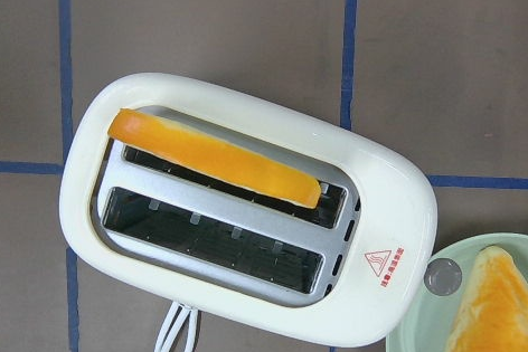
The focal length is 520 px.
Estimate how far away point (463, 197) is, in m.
0.468
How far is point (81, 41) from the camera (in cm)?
44.6
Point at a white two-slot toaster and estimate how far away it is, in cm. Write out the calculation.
Location: (330, 273)
Edge pixels: (71, 151), (424, 269)
Size in pixels = √((424 − 71)² + (269 − 151)²) = 372 px
Real size ≈ 21.8 cm
Depth = focal length × real size ÷ size in pixels = 520 × 21.8 ÷ 372 = 30.5 cm
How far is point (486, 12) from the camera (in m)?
0.444
